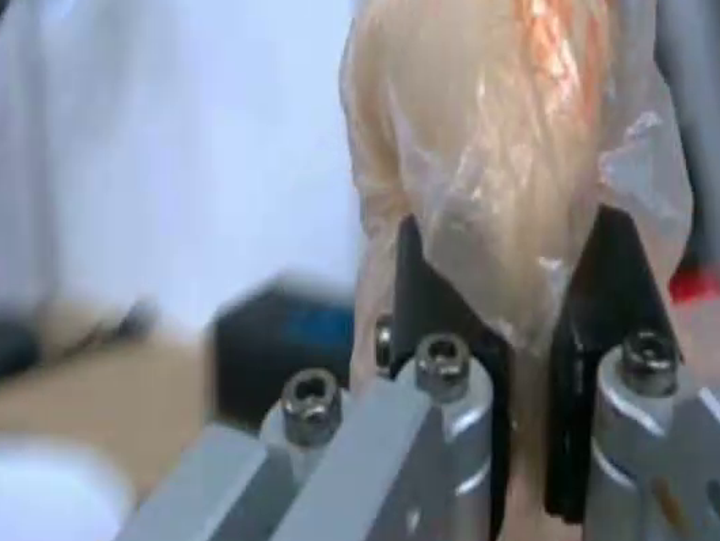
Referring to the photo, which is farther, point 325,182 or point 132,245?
point 132,245

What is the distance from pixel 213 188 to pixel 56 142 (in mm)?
296

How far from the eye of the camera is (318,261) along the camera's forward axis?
0.794 m

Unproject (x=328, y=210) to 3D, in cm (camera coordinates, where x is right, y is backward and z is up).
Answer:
(-3.4, -77.2, 5.2)

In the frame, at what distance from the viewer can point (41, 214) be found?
3.430 feet

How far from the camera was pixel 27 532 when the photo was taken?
1.718 ft

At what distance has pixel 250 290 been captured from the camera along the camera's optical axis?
0.802 meters

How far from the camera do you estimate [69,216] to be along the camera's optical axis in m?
1.017

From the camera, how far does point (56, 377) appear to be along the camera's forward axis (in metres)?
0.850

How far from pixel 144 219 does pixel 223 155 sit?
0.535 feet

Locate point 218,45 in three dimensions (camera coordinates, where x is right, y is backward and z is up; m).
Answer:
(-0.168, -0.812, 0.204)

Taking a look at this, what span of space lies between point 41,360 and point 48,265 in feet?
0.750

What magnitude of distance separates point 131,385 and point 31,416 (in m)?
0.104

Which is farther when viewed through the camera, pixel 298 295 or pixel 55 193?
pixel 55 193

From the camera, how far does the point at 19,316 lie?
923 mm

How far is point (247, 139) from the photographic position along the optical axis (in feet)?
2.672

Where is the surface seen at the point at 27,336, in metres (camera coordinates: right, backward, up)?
(-0.407, -0.885, -0.059)

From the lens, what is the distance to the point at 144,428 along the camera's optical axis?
767mm

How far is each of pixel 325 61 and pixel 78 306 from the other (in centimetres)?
51.6

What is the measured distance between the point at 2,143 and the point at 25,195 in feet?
0.204
